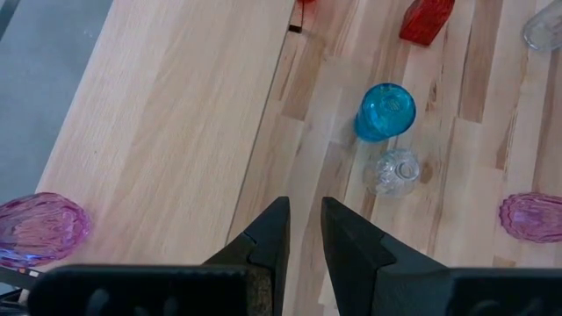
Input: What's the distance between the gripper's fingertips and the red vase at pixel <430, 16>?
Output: approx 43 cm
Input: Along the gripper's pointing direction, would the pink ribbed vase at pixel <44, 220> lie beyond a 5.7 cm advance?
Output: Yes
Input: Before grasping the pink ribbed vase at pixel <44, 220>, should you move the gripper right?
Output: No
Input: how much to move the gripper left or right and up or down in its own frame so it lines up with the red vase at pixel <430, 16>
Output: Right: 20 cm, up: 11 cm
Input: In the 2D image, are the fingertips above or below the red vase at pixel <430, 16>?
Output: Below
